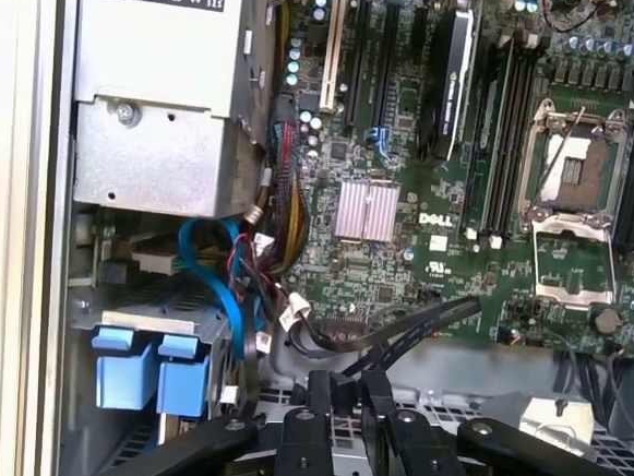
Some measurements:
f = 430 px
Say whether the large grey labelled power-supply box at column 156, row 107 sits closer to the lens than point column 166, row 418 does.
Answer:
yes
